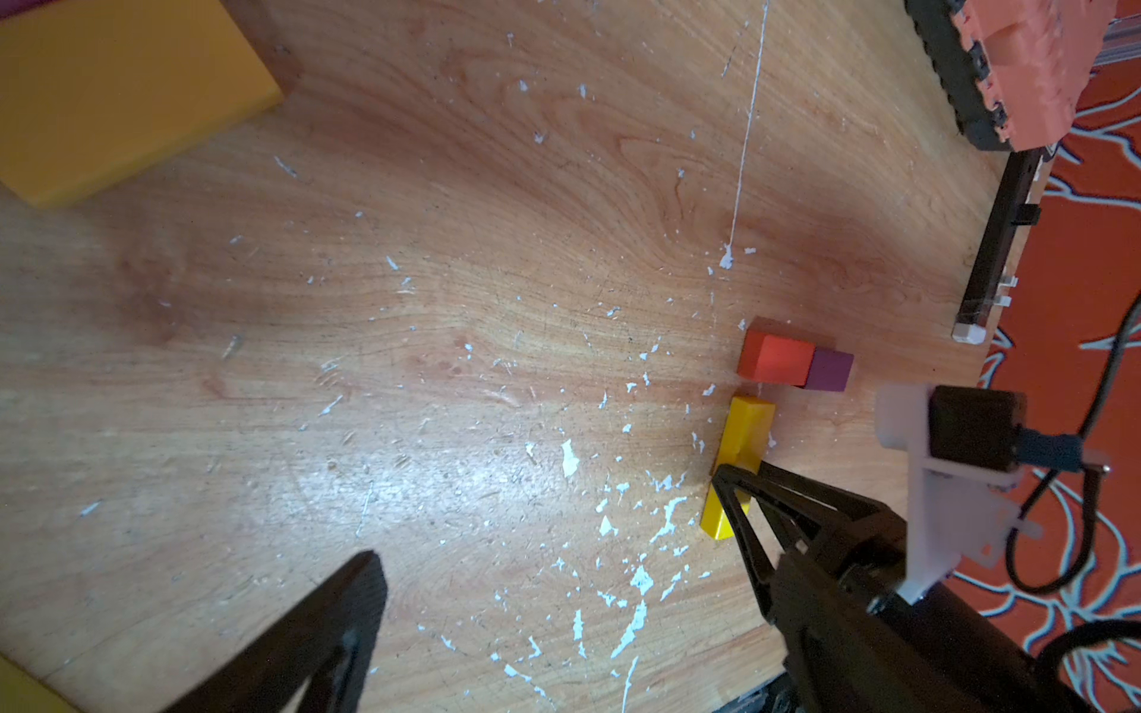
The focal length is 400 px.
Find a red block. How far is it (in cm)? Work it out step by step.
Pixel: (774, 357)
Opposite edges: (771, 382), (781, 337)
Apparent size = sqrt((781 - 771)^2 + (382 - 337)^2) = 46 px
Actual size ≈ 2.8 cm
Distance = focal length * actual size / apparent size = 400 * 2.8 / 46 = 24.3 cm
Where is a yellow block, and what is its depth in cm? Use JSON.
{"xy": [125, 78], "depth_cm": 9.4}
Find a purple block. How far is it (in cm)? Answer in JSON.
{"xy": [829, 369], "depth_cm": 29.3}
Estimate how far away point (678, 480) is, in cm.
25.5
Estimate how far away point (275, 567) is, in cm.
14.6
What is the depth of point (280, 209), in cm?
12.5
